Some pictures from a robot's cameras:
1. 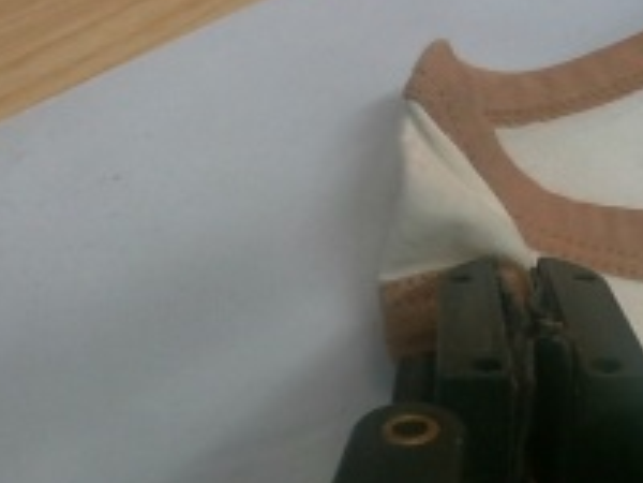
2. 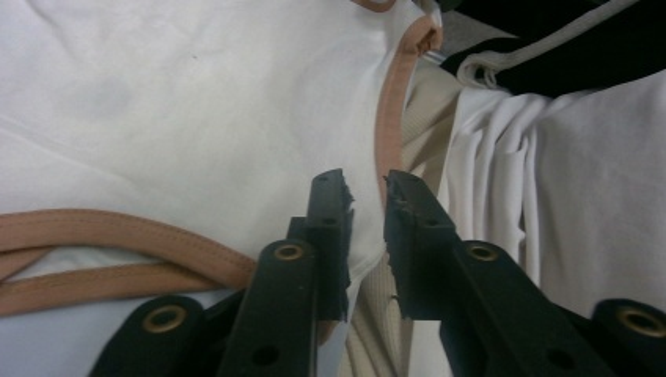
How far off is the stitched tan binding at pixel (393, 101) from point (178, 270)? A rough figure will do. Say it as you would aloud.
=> thirteen centimetres
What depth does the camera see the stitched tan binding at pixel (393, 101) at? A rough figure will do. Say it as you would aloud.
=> eighteen centimetres
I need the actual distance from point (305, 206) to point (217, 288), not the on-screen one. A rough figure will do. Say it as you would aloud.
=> five centimetres
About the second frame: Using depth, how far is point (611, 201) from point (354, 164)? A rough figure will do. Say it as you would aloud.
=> thirteen centimetres
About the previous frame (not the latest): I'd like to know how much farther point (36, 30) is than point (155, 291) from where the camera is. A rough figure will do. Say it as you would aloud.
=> six centimetres
